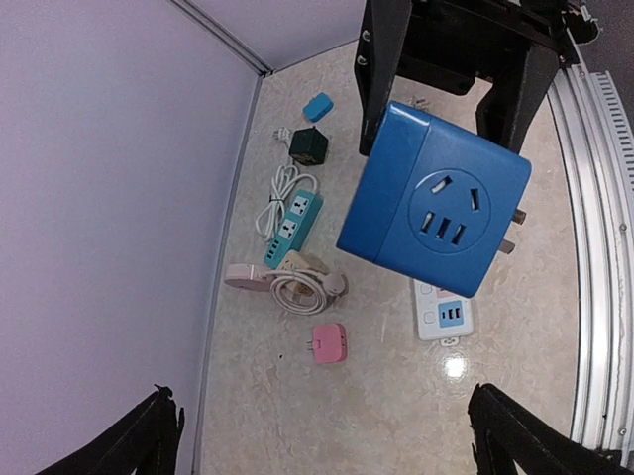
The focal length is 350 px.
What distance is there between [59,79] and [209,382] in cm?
71.6

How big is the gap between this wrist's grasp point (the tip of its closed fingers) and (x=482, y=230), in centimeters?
8.3

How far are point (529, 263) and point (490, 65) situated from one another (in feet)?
1.178

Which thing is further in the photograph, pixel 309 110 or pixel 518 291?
pixel 309 110

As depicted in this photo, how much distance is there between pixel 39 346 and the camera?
1.514 ft

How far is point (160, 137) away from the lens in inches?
28.08

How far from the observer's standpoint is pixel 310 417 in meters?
0.549

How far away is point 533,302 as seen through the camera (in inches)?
16.11

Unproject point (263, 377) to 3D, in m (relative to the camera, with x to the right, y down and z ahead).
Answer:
(-0.106, 0.268, 0.632)

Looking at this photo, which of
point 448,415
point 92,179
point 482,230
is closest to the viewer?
point 482,230

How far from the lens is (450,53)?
0.164 m

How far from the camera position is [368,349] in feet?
1.745

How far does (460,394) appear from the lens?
16.91 inches

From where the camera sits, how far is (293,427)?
56.1 cm

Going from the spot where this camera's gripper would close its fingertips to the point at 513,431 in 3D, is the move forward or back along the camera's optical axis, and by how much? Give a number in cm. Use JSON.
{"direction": "back", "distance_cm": 2.8}

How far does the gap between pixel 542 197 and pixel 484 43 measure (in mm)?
384

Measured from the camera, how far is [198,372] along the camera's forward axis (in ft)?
2.451

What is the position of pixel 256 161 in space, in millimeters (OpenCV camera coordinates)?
(-152, -186, 835)

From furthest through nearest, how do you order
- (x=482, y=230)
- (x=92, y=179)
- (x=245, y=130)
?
1. (x=245, y=130)
2. (x=92, y=179)
3. (x=482, y=230)

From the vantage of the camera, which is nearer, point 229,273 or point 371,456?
point 371,456

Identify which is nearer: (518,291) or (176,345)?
(518,291)

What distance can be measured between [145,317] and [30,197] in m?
0.336

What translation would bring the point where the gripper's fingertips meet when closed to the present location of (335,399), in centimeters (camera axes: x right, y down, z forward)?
(2.7, 21.5, 44.1)

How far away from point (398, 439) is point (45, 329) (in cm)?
62.3

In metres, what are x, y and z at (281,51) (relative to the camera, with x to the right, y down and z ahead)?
(-0.108, -0.553, 0.938)

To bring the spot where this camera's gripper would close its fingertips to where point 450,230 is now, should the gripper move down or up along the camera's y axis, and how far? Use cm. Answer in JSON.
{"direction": "up", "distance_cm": 5.4}

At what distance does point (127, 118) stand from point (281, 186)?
0.373 meters
